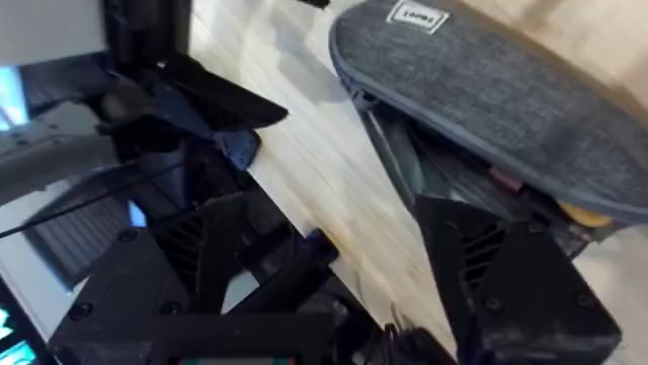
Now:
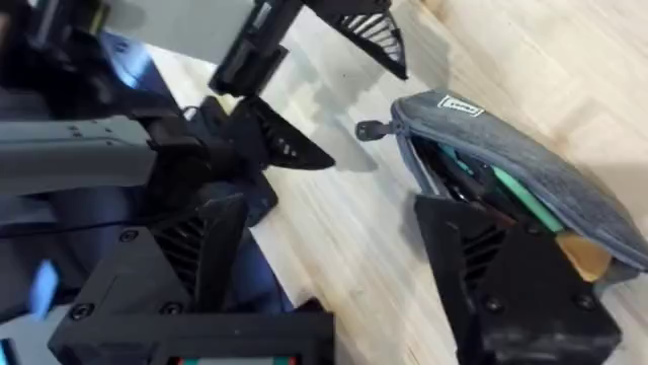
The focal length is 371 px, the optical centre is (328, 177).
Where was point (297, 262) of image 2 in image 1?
[294, 197]
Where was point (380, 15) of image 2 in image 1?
out of view
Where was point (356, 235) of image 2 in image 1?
[338, 168]
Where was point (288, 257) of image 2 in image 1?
[286, 193]
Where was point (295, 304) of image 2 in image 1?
[304, 235]
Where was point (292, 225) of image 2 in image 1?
[280, 163]
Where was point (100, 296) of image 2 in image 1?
on the gripper
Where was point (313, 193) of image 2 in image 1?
[289, 129]
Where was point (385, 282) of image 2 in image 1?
[374, 211]
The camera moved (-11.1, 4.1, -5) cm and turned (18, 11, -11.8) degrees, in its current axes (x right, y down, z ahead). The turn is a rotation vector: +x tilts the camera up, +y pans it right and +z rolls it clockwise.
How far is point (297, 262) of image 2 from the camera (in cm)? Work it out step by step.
In image 1: (294, 197)
Lens distortion: small
Without the rotation = (294, 197) rotated by (-18, -11, 11.8) degrees = (198, 306)
Parallax in x = 198 − 297 = -99 px
Pixels from centre = 198 − 328 = -130 px
Depth = (focal length × move right − pixels from centre × move ahead) ÷ parallax = (371 × (-11.1) − (-130) × (-5)) ÷ (-99) = (-4118.1 − 650) ÷ (-99) = -4768.1 ÷ (-99) = 48.2 cm
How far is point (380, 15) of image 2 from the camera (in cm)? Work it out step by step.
In image 1: out of view, so can't triangulate
Depth ≈ 28.0 cm
